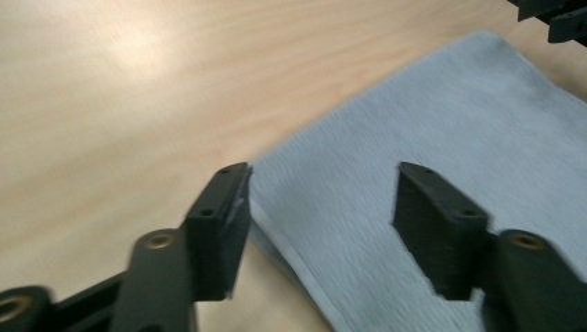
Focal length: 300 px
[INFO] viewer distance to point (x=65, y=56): 203 mm
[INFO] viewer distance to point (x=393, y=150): 222 mm
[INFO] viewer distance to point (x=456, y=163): 230 mm
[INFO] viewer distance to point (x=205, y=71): 227 mm
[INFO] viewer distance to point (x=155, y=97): 201 mm
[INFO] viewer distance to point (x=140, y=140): 180 mm
